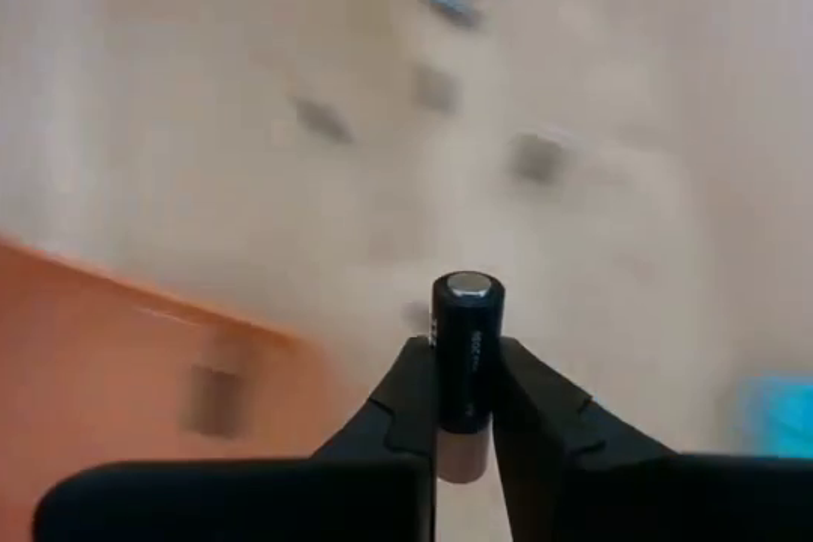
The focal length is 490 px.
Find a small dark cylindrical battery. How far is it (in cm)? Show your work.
Position in the image: (468, 291)
Edge pixels: (435, 351), (499, 353)
Size in the image = sqrt((499 - 435)**2 + (353 - 351)**2) = 64 px
True size ~ 1.2 cm
Distance = focal length * true size / size in the image = 490 * 1.2 / 64 = 9.2 cm
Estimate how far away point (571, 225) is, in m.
0.268
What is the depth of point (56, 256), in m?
0.281
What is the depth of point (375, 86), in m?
0.288
